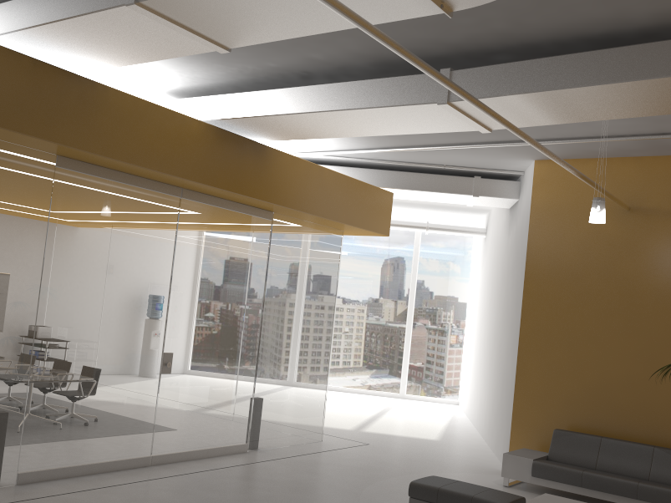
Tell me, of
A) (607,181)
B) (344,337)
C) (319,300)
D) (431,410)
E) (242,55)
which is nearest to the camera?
(242,55)

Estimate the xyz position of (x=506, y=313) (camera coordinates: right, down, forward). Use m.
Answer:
(2.78, 1.01, 12.06)

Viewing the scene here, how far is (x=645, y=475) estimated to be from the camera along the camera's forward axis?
9.02 m

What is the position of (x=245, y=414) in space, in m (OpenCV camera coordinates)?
(-1.21, 2.20, 9.89)

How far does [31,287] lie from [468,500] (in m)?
4.69

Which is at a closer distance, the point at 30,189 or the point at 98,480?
the point at 30,189

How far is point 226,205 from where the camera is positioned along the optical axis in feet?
31.0

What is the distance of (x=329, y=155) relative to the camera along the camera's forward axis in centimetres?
1200

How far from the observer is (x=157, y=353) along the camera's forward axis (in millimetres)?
8586

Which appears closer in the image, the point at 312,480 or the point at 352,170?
the point at 312,480

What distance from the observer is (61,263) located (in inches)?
295

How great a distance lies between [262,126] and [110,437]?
3.88 metres

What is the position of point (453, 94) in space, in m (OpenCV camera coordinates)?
(1.07, -1.42, 6.79)

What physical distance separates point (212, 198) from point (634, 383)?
5962 mm

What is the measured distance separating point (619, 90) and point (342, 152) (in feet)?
19.0

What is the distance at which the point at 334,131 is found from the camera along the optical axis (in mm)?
8415

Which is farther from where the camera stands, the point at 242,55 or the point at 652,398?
the point at 652,398

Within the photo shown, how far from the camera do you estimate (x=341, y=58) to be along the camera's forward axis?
739 centimetres

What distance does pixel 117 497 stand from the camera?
23.3 ft

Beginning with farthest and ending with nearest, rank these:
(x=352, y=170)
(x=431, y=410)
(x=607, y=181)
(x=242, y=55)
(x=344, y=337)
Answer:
(x=344, y=337)
(x=431, y=410)
(x=352, y=170)
(x=607, y=181)
(x=242, y=55)

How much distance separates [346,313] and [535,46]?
12.9m

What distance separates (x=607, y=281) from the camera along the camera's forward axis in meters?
10.1

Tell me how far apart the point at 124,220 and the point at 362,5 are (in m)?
4.15
